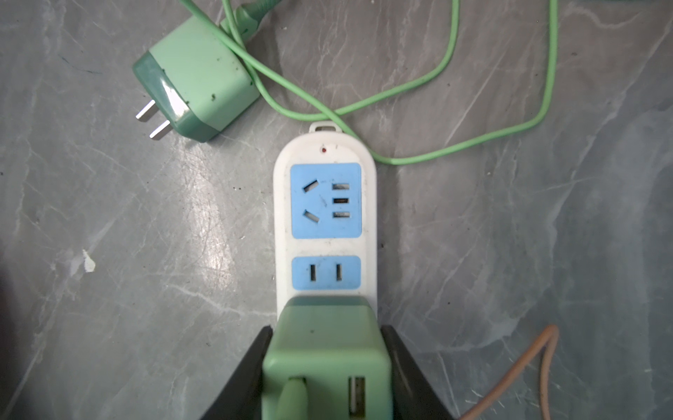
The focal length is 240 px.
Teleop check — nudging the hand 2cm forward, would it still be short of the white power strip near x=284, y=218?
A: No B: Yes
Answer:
B
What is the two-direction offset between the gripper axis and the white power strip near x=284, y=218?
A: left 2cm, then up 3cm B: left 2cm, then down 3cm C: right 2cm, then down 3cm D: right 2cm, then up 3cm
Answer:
A
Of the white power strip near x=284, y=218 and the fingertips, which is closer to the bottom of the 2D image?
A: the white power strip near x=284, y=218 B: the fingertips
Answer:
B
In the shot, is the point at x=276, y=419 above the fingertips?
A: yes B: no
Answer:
B
